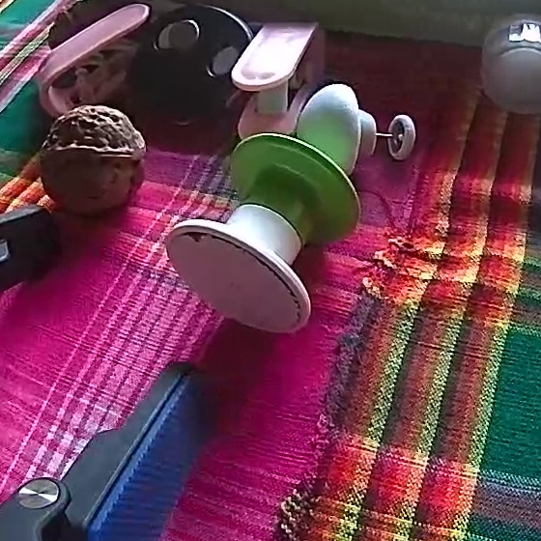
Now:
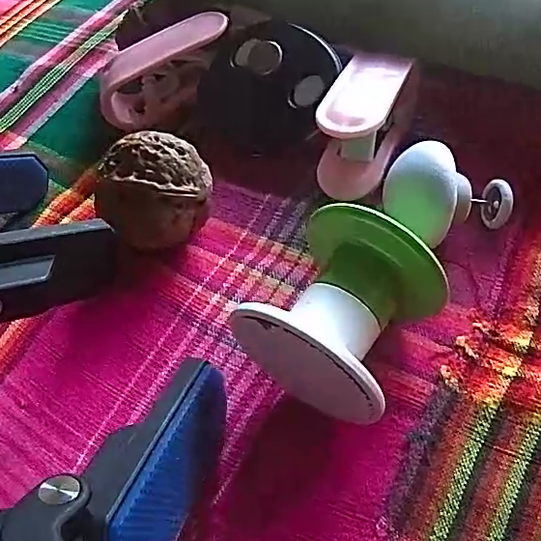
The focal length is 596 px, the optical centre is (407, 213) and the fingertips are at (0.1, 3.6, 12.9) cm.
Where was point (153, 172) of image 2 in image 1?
[91, 138]
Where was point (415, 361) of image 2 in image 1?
[339, 277]
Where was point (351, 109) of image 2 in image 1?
[263, 67]
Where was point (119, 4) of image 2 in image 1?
[48, 15]
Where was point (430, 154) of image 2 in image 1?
[335, 94]
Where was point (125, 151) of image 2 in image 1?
[65, 124]
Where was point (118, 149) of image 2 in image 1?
[59, 124]
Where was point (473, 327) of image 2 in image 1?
[389, 243]
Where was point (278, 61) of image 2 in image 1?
[196, 37]
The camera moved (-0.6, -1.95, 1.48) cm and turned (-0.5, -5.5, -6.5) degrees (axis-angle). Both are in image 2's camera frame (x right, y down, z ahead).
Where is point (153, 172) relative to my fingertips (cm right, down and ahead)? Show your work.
In image 1: (91, 138)
Lens distortion: too large to triangulate
Depth ≈ 13.4 cm
Right of the camera ≈ -6.1 cm
Down from the camera ≈ -1.0 cm
From the fingertips = (right, down, depth) - fingertips = (-6.1, -1.0, 13.4) - (0.1, 3.6, 12.9) = (-6.2, -4.6, 0.5) cm
Would closing now pinch that exact spot? no
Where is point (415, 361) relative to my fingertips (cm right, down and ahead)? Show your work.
In image 1: (339, 277)
Lens distortion: small
Corrected for the turn = (339, 277) rotated by (0.5, 5.5, 6.5) degrees = (390, 267)
Shift in y = 267 - 361 = -94 px
Pixels from centre = 267 - 213 = 54 px
Depth = (focal length * move down - pixels from centre * move ahead) / shift = (596 * (-1.95) - 54 * 1.48) / (-94) = (-1162.2 - 79.92) / (-94) = -1242.12 / (-94) = 13.2 cm
Right of the camera = (x - centre x) * depth / focal length = (415 - 407) * 13.2 / 596 = 0.2 cm
Down from the camera = (y - centre y) * depth / focal length = (361 - 213) * 13.2 / 596 = 3.3 cm
From the fingertips = (right, down, depth) - fingertips = (0.2, 3.3, 13.2) - (0.1, 3.6, 12.9) = (0.1, -0.3, 0.3) cm
Would closing now pinch that exact spot? yes
